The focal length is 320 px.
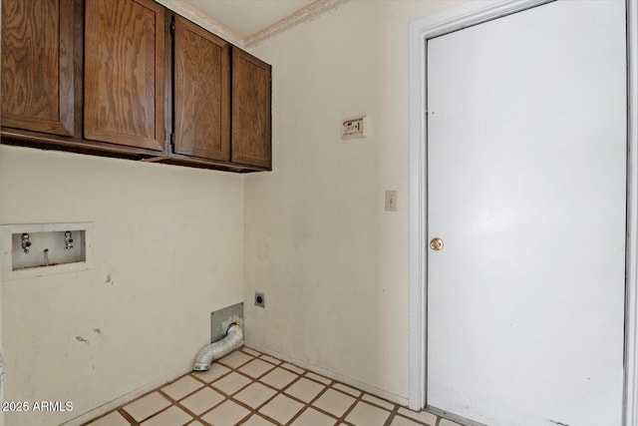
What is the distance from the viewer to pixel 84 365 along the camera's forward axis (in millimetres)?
1612

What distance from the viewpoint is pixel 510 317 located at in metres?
1.52

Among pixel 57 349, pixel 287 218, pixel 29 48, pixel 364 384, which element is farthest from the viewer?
pixel 287 218

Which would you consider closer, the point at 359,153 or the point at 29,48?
the point at 29,48

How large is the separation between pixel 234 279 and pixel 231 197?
24.2 inches

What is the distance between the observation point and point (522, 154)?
1.48 m

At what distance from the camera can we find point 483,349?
5.19 feet

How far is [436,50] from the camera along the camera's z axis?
168 cm

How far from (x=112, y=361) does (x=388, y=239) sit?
162 cm

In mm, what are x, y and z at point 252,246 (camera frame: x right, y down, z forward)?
(-494, 253, 2400)

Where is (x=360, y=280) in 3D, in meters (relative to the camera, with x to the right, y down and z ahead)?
(0.24, 0.40, 1.88)

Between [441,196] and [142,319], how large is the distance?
1796 mm

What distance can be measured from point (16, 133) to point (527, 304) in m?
2.24

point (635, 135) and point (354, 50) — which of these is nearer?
point (635, 135)

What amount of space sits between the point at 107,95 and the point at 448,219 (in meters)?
1.72

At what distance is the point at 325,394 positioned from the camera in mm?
1828

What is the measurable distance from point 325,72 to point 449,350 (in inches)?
68.6

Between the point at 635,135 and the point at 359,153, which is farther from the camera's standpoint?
the point at 359,153

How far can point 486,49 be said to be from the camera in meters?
1.56

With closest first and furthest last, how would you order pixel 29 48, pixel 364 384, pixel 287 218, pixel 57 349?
1. pixel 29 48
2. pixel 57 349
3. pixel 364 384
4. pixel 287 218

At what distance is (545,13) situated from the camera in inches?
56.1

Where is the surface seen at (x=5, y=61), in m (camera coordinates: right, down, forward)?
(-1.15, -0.56, 1.18)

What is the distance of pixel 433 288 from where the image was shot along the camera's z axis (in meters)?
1.71
